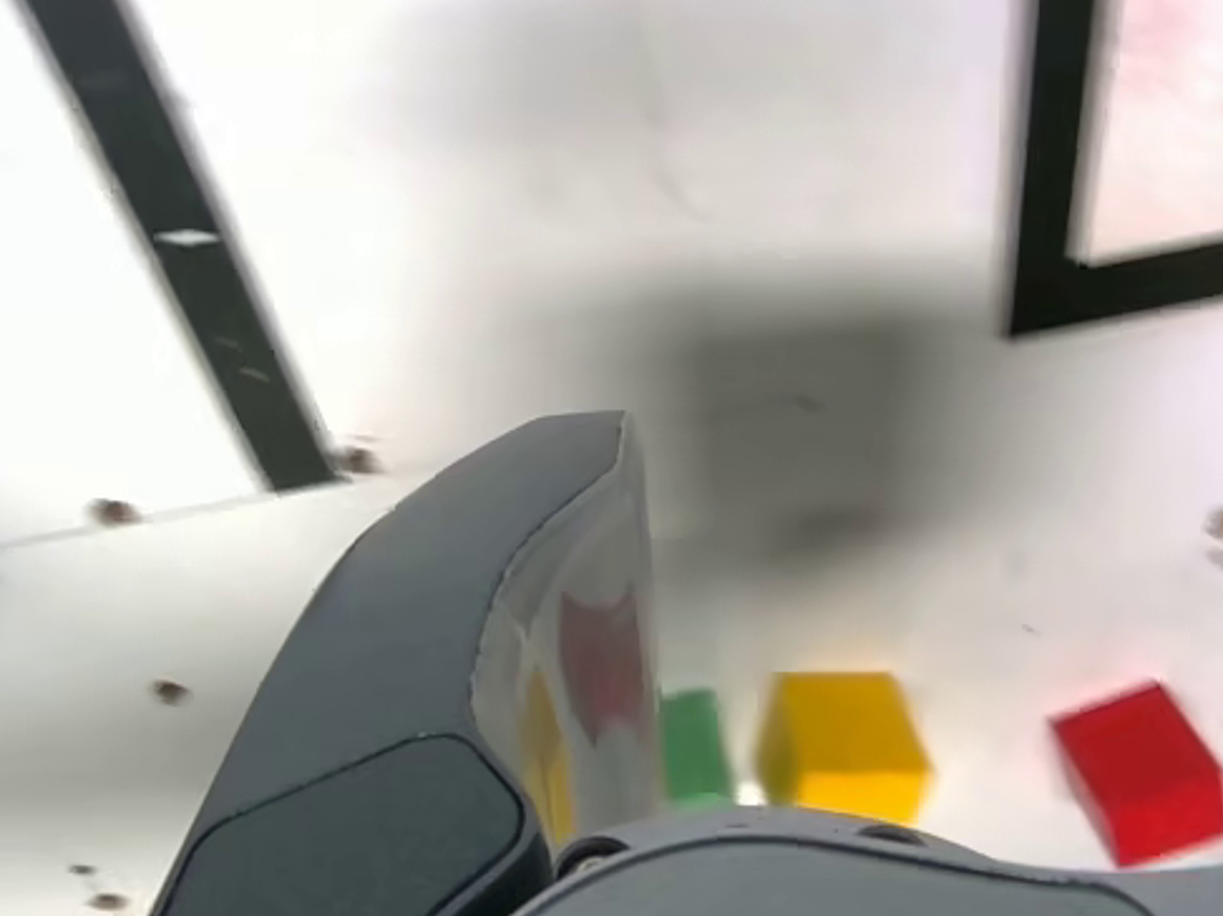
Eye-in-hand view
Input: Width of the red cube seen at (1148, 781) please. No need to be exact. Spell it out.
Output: four centimetres
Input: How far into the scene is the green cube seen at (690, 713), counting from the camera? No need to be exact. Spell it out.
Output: thirty-one centimetres
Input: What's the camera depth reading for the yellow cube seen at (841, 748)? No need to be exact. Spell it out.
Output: twenty-nine centimetres
